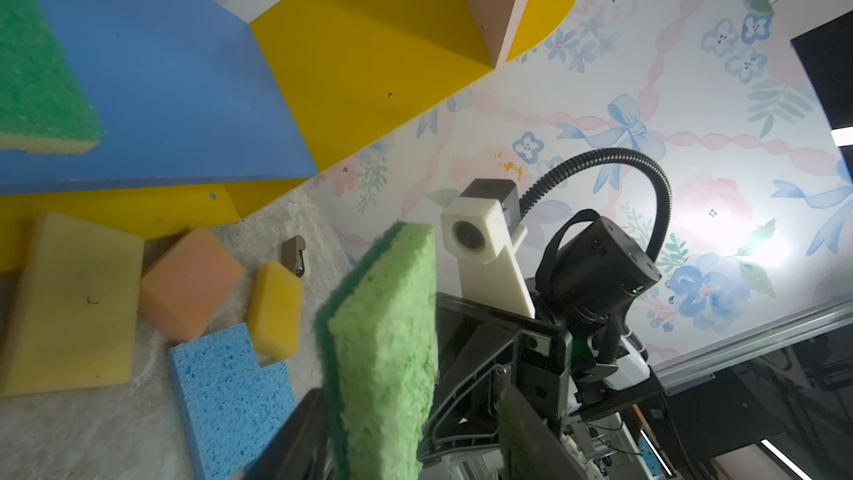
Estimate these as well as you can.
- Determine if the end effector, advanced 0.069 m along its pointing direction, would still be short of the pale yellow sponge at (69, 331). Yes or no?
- yes
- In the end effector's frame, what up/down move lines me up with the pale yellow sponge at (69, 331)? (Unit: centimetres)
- down 8.9 cm
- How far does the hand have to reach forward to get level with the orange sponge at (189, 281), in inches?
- ~8.3 in
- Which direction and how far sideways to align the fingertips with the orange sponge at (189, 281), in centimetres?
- left 21.9 cm
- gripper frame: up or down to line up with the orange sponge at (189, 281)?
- down
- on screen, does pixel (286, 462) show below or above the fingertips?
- below
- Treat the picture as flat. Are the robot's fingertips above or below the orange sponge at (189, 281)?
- below
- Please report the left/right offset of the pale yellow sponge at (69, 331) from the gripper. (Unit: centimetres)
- left 24.2 cm
